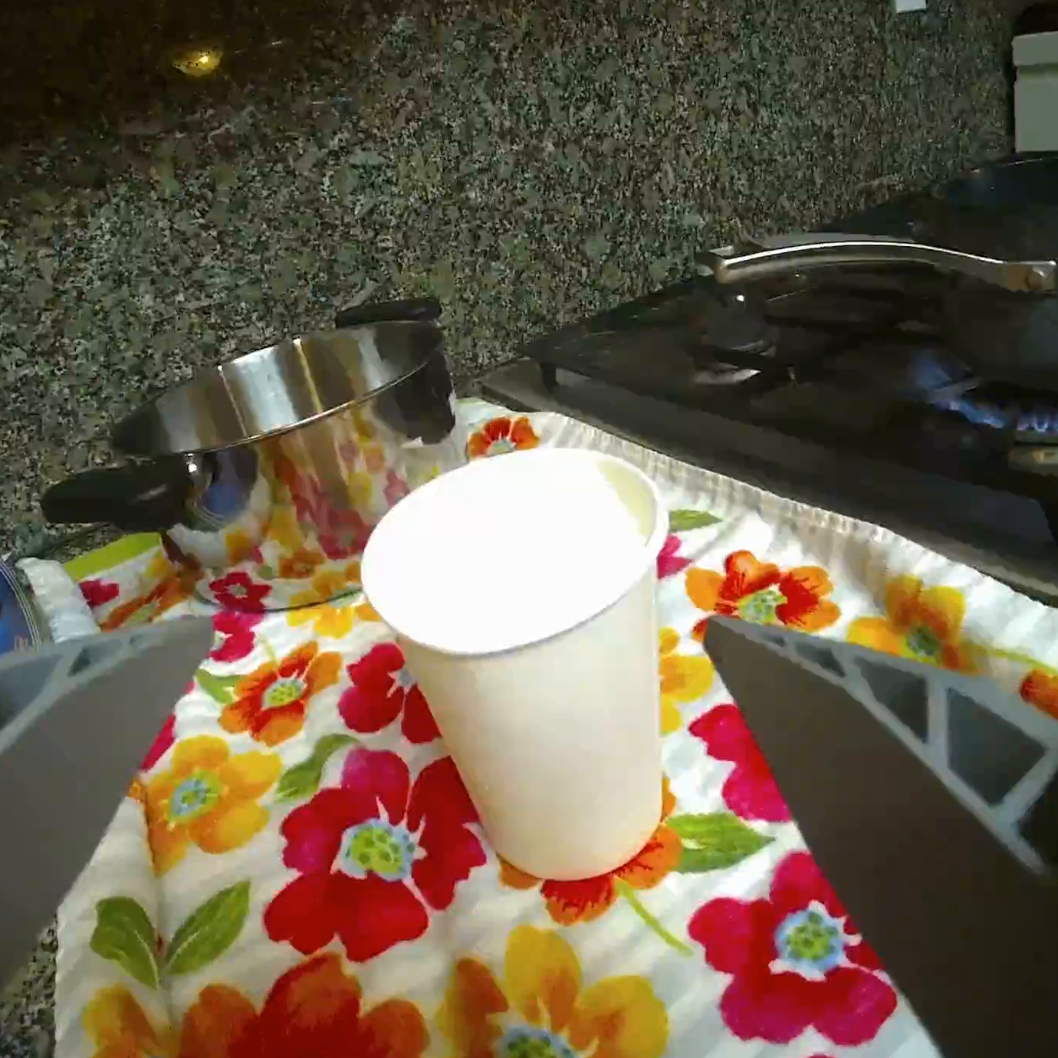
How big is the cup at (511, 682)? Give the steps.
True size: about 12.4 cm
Opposite edges: (508, 861), (516, 452)
Apparent size = sqrt((516 - 508)^2 + (861 - 452)^2) = 409 px
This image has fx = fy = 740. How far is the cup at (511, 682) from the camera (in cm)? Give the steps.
Distance = focal length * true size / apparent size = 740 * 12.4 / 409 = 22.4 cm
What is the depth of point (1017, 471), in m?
0.300
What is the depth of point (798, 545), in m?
0.330
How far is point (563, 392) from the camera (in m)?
0.568
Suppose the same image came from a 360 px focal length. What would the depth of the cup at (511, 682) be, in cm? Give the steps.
Distance = focal length * true size / apparent size = 360 * 12.4 / 409 = 10.9 cm
